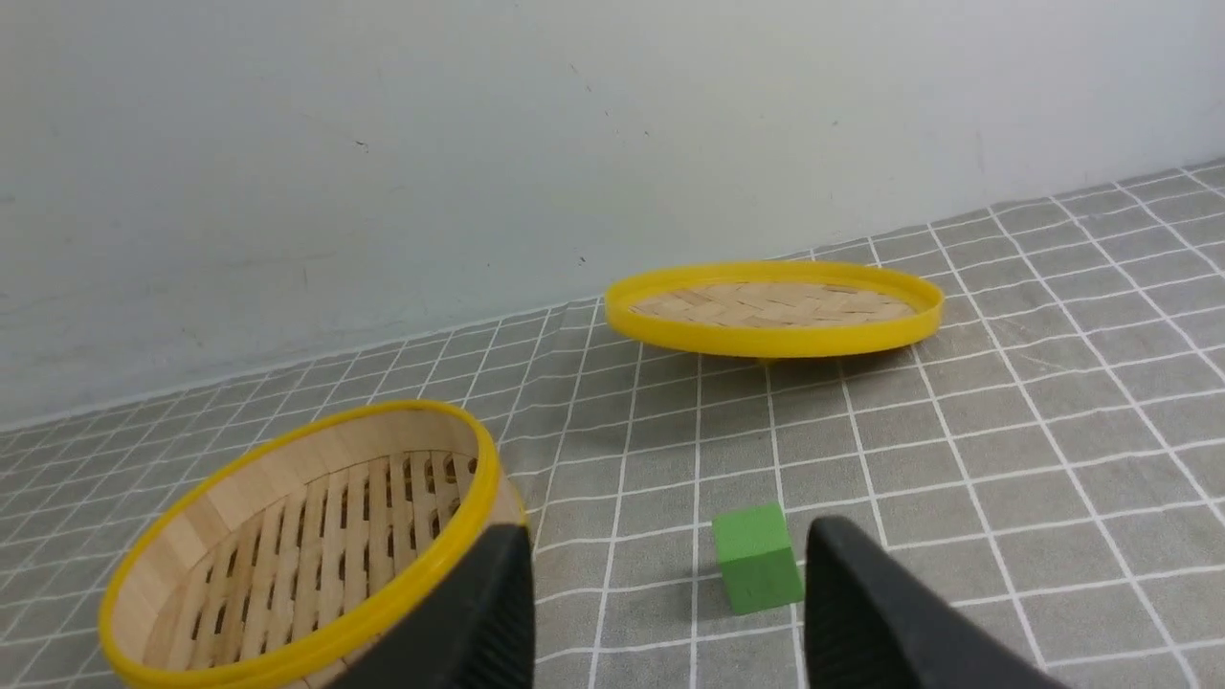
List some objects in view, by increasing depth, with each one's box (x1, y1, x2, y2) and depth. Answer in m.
- green cube: [713, 503, 804, 615]; 0.397 m
- yellow-rimmed wooden tray: [100, 400, 525, 689]; 0.507 m
- yellow-rimmed wooden tray: [606, 261, 944, 360]; 0.623 m

